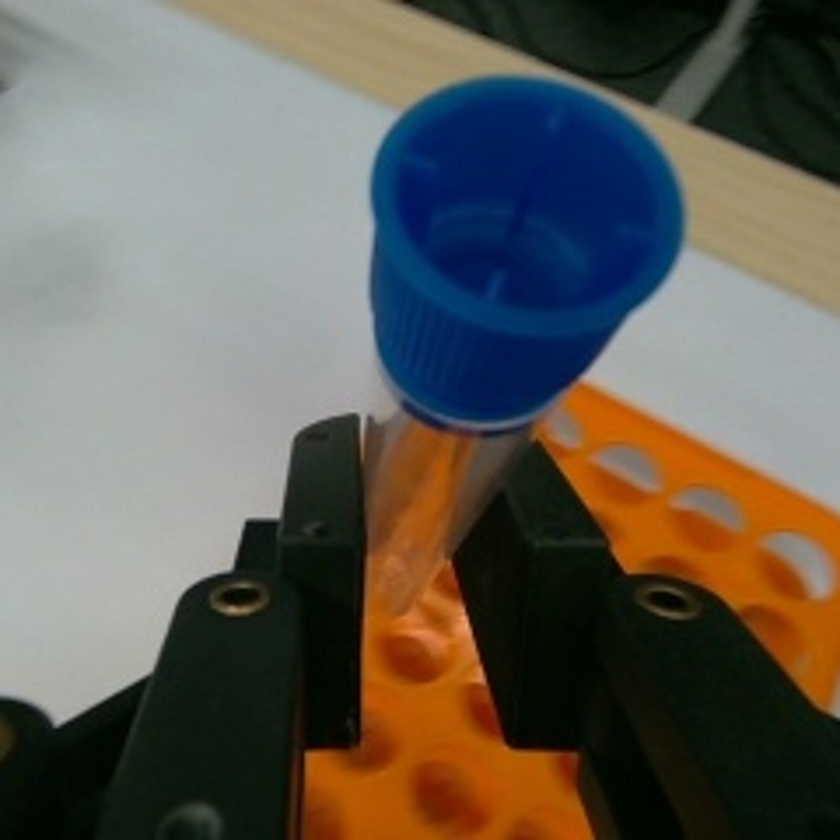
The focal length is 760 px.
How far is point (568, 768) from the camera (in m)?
0.161
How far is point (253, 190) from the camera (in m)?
0.312
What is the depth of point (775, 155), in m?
1.291
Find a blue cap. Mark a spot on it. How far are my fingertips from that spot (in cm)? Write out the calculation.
Where the fingertips would meet: at (391, 464), depth: about 11.2 cm
Blue cap: at (526, 183), depth: about 5.7 cm
Forward = object depth - fingertip depth = 5.7 - 11.2 = -5.5 cm
Right of the fingertips: about 0.6 cm
Down from the fingertips: about -2.4 cm
Straight-line distance = sqrt(forward^2 + right^2 + down^2) = sqrt((-5.5)^2 + 0.6^2 + (-2.4)^2) = 6.0 cm
